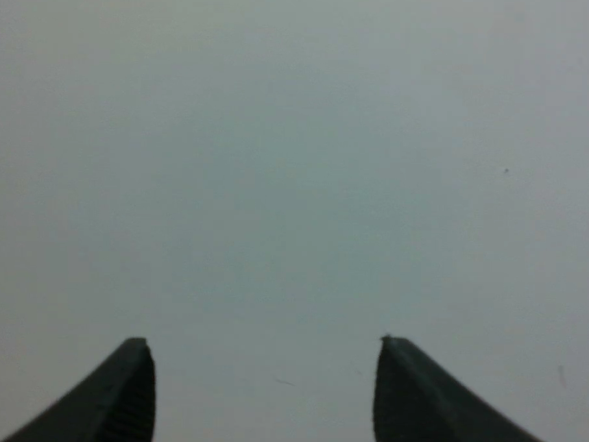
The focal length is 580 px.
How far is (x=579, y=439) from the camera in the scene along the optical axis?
1.338ft

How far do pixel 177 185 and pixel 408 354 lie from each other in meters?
0.263

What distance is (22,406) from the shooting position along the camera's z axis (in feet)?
1.336

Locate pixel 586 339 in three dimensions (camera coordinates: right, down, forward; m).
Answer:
(0.184, 0.075, 0.384)

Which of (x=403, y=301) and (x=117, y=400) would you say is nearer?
(x=117, y=400)

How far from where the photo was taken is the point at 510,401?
40.1 cm

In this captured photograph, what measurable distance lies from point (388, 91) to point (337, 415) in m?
0.220

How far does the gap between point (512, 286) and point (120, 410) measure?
32.8 centimetres

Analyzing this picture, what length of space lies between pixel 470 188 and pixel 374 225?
0.193 ft

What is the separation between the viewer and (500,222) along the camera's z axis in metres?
0.358

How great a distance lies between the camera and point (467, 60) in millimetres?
325

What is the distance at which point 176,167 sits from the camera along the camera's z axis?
346 mm

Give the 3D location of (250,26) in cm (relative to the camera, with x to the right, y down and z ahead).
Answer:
(-2.4, -10.5, 32.0)

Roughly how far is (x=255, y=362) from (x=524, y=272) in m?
0.180

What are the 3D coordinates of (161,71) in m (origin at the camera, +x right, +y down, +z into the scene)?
(-0.075, -0.084, 0.328)

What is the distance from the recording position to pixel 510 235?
0.361 m

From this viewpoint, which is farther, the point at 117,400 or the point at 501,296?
the point at 501,296

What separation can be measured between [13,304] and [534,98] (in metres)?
0.344

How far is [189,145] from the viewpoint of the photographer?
341 millimetres

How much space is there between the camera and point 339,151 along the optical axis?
0.342 metres
